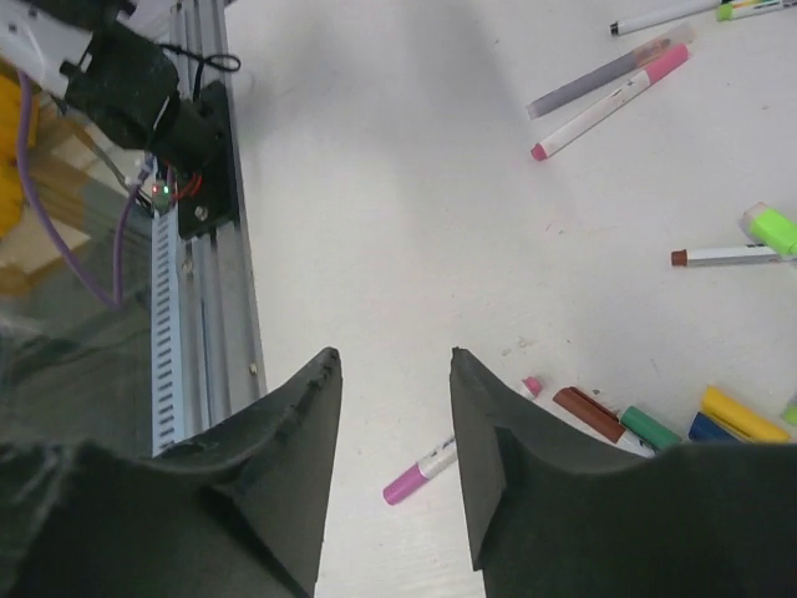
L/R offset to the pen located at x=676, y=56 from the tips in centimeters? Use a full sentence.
I need to move sideways to line up with the pen located at x=676, y=56, and the move is 19.3 centimeters right.
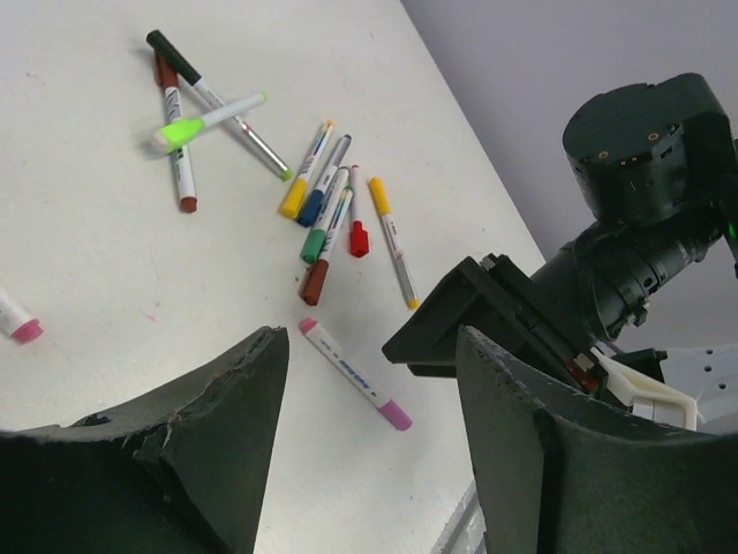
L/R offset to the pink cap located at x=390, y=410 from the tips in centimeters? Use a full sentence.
I need to move sideways to line up with the pink cap located at x=390, y=410, and the move is 1.5 centimeters right.
